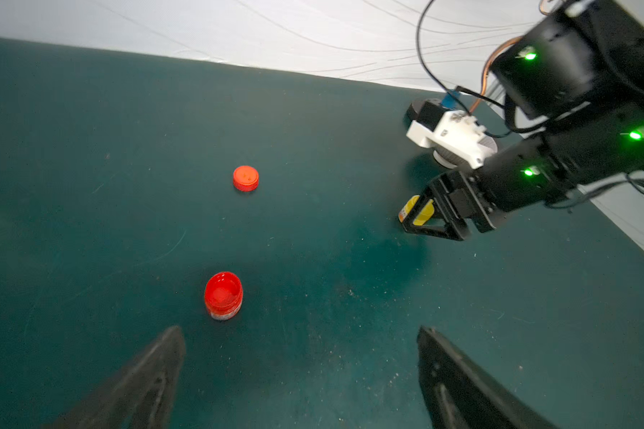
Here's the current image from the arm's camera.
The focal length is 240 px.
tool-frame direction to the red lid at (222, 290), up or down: down
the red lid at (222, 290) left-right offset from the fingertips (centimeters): left by 6.9
